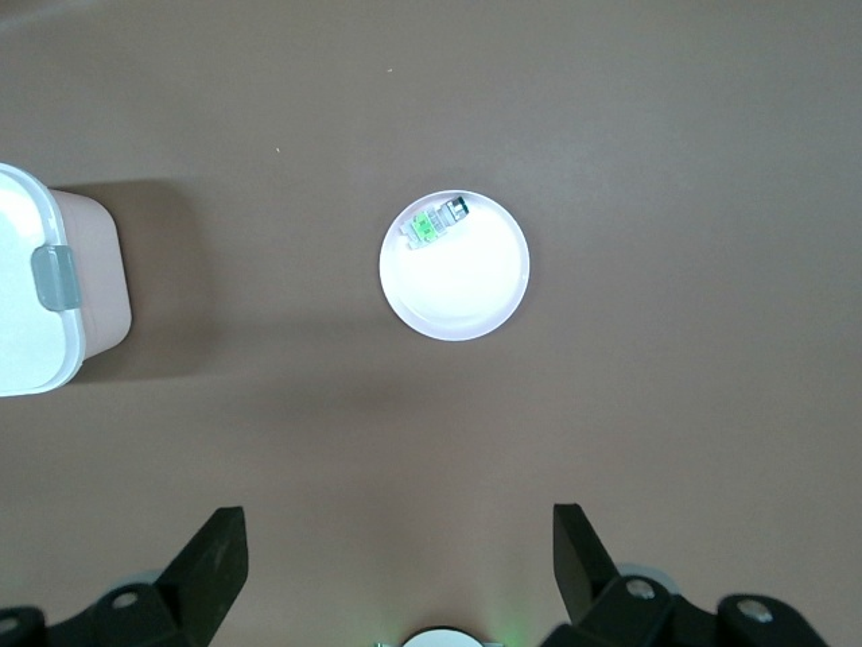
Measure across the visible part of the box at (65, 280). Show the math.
Physical span ≈ 21.3 cm
Edge pixels: (65, 193), (65, 383)
Span in pixels = 383 − 193 = 190 px
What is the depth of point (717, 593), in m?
0.724
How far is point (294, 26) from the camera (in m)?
0.618
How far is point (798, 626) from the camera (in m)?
0.092
